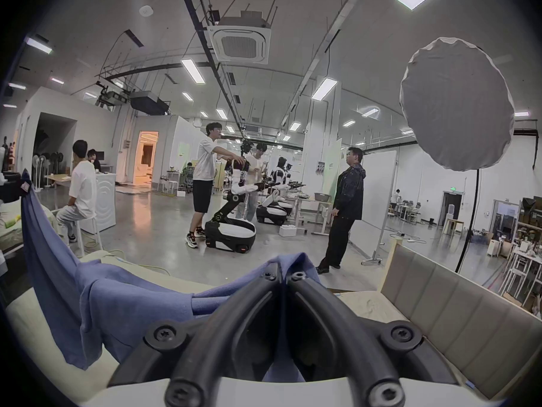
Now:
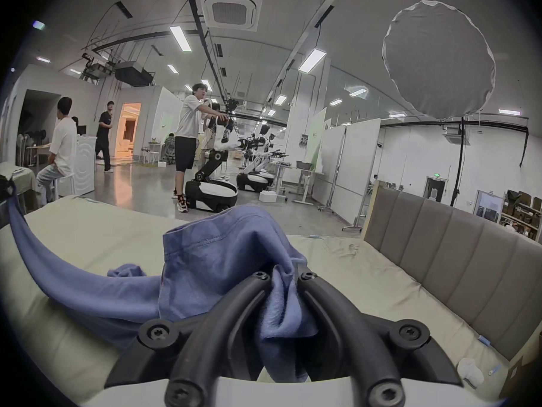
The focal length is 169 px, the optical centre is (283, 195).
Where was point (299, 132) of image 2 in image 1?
[315, 159]
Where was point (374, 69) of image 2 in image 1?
[384, 89]
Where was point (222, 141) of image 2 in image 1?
[239, 184]
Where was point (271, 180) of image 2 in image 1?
[290, 210]
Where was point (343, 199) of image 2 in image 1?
[361, 231]
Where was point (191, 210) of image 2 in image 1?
[211, 249]
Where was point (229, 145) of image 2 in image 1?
[246, 189]
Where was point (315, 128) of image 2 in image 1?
[331, 158]
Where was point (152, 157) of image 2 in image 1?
[170, 186]
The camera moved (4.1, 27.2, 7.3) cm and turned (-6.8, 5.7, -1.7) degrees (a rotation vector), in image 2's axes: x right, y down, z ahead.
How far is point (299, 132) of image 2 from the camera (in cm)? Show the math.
Match in image 1: (315, 159)
Lens distortion: small
Without the rotation = (315, 159) rotated by (6.8, -5.7, 1.7) degrees = (300, 139)
Parallax in y = 139 − 132 = 7 px, too small to triangulate
Depth ≈ 582.1 cm
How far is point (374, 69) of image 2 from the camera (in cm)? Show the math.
Match in image 1: (384, 89)
Lens distortion: too large to triangulate
Depth ≈ 483.7 cm
